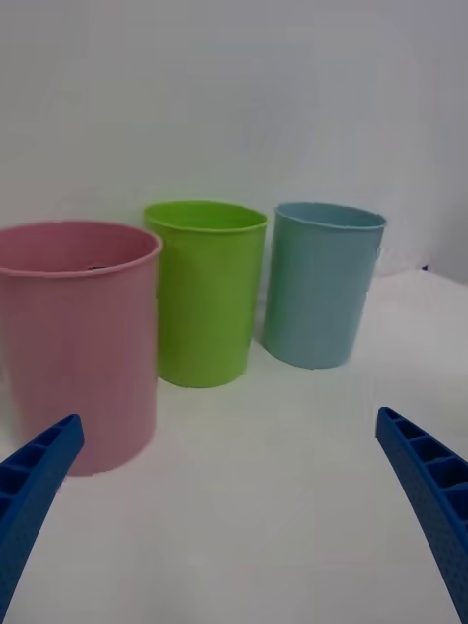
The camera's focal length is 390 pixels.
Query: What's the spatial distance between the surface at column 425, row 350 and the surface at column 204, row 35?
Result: 0.589 metres or so.
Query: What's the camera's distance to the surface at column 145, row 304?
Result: 0.358 metres or so.
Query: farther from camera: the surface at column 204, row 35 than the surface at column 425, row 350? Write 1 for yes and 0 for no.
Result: 0
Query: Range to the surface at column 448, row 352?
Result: Its depth is about 0.670 metres.
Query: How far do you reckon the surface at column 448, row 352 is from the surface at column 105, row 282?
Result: 0.605 metres
